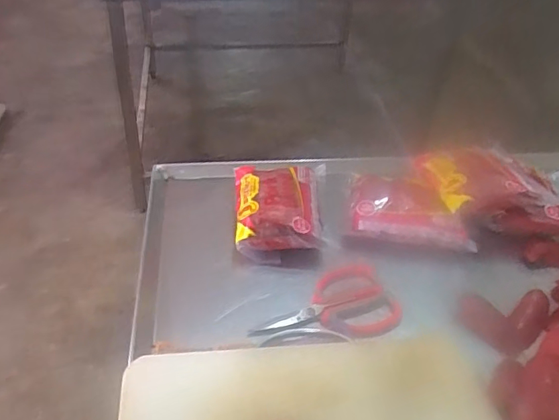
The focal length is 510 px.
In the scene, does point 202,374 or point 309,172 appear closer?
point 202,374

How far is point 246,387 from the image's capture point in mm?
406

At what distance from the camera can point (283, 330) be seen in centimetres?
47.6

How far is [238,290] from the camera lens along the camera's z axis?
532mm

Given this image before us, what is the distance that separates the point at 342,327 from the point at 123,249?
1.35 m

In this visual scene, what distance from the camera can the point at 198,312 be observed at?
508mm

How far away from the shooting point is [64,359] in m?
1.40

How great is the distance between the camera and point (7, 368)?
54.07 inches

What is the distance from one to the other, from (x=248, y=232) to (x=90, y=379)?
1.04 metres

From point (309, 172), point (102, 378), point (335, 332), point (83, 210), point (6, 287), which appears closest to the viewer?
point (335, 332)

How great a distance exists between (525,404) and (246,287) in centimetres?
27.4

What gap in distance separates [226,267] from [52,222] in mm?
1468

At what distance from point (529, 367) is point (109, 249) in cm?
150.5

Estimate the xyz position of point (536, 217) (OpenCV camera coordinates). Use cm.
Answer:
(29.9, 0.8, 59.2)

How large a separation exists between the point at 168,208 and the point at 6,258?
125.7 cm

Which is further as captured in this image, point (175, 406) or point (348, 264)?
point (348, 264)

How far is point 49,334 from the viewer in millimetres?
1453

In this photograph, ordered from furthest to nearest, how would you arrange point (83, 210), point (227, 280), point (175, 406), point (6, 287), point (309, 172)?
point (83, 210) > point (6, 287) > point (309, 172) > point (227, 280) > point (175, 406)

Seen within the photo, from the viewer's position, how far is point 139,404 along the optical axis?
387mm

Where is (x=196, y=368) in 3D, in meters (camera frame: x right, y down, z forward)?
(-0.068, 0.130, 0.417)

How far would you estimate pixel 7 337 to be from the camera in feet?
4.73

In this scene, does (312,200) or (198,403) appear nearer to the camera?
(198,403)

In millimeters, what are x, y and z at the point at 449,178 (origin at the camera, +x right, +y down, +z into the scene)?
(198, -37, 591)
